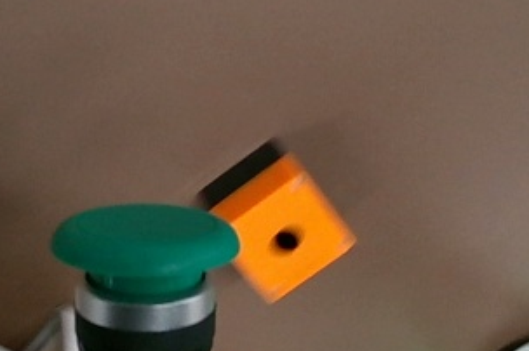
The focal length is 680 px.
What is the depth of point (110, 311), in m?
0.128
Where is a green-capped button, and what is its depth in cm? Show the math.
Location: (147, 254)
Endpoints: (53, 253), (237, 253)
Apparent span = 237 − 53 = 184 px
Real span ≈ 3.6 cm
Depth = focal length × real span / apparent span = 680 × 3.6 / 184 = 13.3 cm
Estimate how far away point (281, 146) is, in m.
0.509
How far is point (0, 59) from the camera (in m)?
0.440
